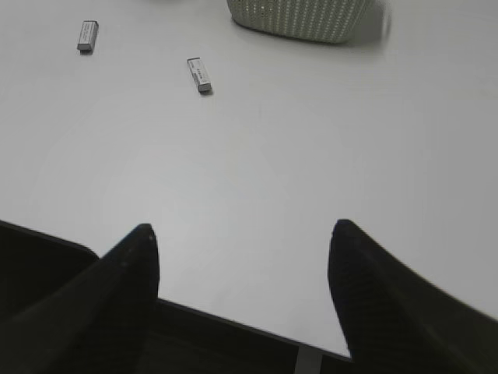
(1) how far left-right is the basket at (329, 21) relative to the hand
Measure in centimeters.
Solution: right: 11.2 centimeters
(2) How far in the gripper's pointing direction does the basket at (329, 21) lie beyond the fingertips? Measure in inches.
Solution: around 16.4 inches
